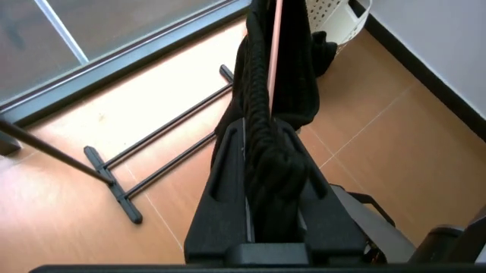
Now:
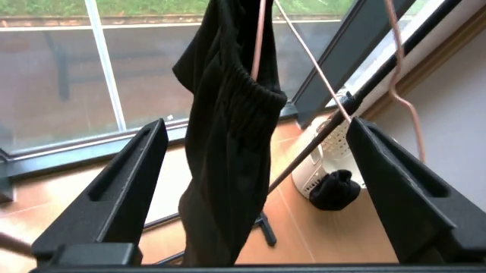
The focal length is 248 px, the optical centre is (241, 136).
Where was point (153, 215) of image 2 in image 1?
[153, 128]
